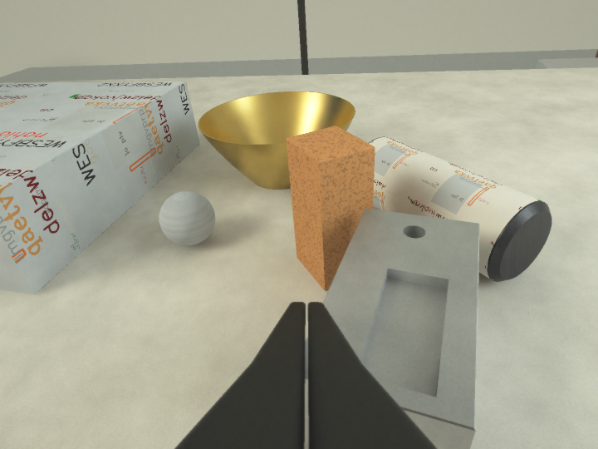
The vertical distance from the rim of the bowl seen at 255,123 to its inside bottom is 5.5 centimeters.
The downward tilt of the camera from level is 34°.
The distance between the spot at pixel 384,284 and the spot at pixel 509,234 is 8.9 centimeters.
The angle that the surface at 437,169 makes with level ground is 10°.
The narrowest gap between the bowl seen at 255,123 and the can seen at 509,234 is 2.4 centimeters.
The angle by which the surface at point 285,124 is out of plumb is 34°.
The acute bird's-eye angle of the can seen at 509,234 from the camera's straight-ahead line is 29°.
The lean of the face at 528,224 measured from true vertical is 1°.
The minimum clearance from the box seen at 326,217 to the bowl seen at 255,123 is 5.5 centimeters.
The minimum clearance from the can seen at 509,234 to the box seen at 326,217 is 3.6 centimeters.
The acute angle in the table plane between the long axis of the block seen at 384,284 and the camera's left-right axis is 69°.
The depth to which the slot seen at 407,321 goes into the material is 0.5 centimeters.
